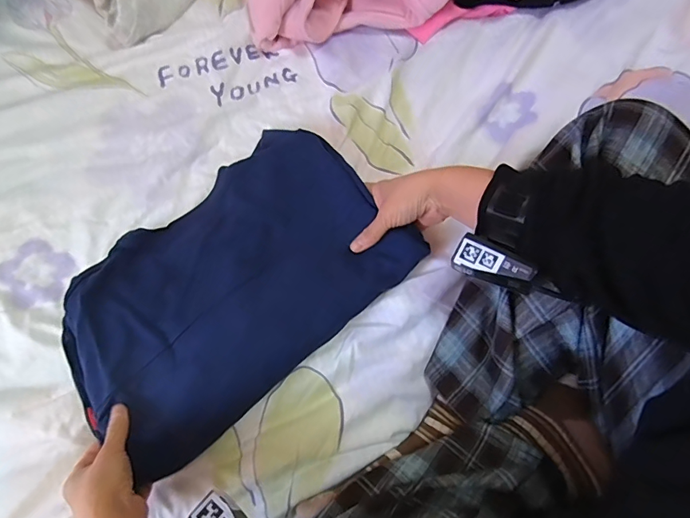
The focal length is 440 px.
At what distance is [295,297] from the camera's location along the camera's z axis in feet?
1.539

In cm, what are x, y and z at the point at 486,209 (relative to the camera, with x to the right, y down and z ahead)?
(12.5, -4.4, 39.6)

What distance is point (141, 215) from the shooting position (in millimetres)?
516

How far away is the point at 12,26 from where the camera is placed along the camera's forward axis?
0.580 metres

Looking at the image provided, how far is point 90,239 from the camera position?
0.505 metres

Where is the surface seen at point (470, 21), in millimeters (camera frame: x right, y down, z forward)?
(171, -323, 606)

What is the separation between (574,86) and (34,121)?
0.687 metres

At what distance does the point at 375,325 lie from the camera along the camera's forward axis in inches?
19.01

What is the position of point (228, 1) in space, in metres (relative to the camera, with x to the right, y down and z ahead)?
(-0.164, -0.360, 0.607)

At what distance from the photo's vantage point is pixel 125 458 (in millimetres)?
387

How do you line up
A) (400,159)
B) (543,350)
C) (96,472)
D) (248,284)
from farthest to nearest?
(400,159), (248,284), (543,350), (96,472)

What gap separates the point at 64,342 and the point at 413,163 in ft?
1.470

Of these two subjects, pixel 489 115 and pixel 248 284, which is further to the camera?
pixel 489 115

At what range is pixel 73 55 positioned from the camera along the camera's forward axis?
1.871 ft

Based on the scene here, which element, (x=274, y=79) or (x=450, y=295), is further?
(x=274, y=79)

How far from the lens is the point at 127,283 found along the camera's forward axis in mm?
463

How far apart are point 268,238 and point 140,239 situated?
146 mm

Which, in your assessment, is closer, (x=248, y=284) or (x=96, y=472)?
(x=96, y=472)

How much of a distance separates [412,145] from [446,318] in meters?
0.220

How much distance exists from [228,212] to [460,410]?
0.331 metres

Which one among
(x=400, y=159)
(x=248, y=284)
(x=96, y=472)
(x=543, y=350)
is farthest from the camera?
(x=400, y=159)

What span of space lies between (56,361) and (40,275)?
105 millimetres

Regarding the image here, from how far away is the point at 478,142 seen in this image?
558mm
